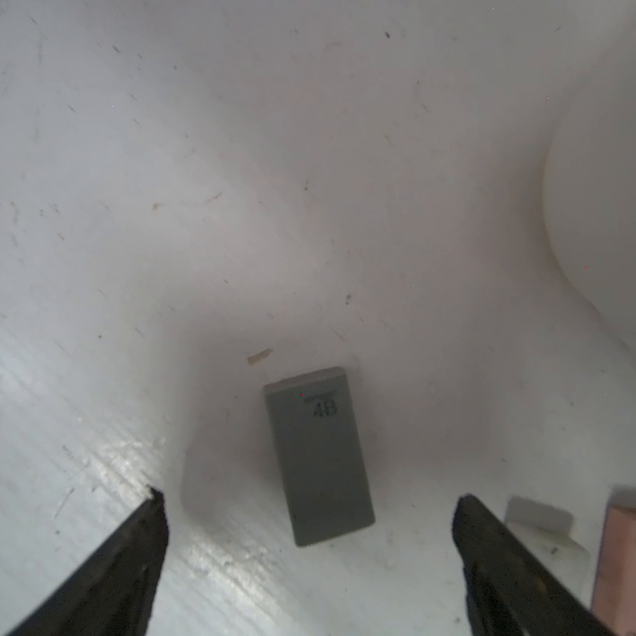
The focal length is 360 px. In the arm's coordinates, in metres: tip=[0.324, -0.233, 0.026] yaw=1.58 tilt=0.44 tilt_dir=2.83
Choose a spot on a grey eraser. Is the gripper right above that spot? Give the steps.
Grey eraser: at (309, 405)
Spot straight below the gripper: (301, 495)
Error right in the picture ≈ 0.002 m
Error up in the picture ≈ 0.024 m
Picture right, in the arm's axes = (cos(yaw), sin(yaw)) = (cos(1.58), sin(1.58)) = (-0.009, 1.000)
Picture up, in the arm's axes = (-sin(yaw), cos(yaw)) = (-1.000, -0.009)
Move = error right × picture right + error up × picture up = 0.002 × (-0.009, 1.000) + 0.024 × (-1.000, -0.009) = (-0.024, 0.002) m
Target = tip + move = (0.324, -0.233) + (-0.024, 0.002) = (0.300, -0.231) m
Distance to move = √((-0.024)² + 0.002²) = 0.024 m
Lined up (within 0.02 m)? 0.024 ≥ 0.02, so no
